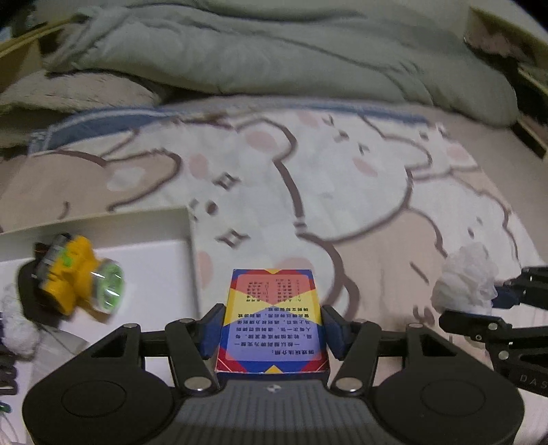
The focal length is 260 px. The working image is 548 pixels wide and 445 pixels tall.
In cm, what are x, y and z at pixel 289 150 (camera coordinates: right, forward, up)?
(2.4, 36.9, 15.1)

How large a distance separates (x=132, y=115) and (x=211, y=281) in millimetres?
384

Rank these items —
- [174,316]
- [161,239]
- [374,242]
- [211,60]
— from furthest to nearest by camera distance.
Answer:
[211,60] > [374,242] > [161,239] > [174,316]

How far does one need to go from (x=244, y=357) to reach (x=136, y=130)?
437 millimetres

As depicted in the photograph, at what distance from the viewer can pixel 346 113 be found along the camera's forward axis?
1.446 ft

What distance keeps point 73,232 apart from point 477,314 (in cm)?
38.5

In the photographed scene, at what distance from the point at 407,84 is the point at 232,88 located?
53.1 cm

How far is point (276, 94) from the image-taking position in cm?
54.3

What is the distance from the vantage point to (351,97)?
1.881 ft

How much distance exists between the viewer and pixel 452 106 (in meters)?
0.66

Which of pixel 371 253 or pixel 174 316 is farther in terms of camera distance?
pixel 371 253

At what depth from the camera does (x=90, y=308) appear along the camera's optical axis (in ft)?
0.67

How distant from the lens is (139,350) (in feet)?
0.26

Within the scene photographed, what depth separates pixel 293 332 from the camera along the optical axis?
12.8cm

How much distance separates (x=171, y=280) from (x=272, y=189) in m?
0.17

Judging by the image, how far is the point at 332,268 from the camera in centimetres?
26.6

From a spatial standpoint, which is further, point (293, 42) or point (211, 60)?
point (293, 42)

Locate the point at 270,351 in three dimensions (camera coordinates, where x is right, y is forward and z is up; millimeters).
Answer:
(-1, 118, -49)

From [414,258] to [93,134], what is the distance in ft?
1.85

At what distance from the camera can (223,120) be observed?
0.39m

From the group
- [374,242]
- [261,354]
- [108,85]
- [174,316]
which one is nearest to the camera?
[261,354]

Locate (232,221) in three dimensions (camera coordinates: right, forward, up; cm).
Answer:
(-4.9, 29.8, 3.3)
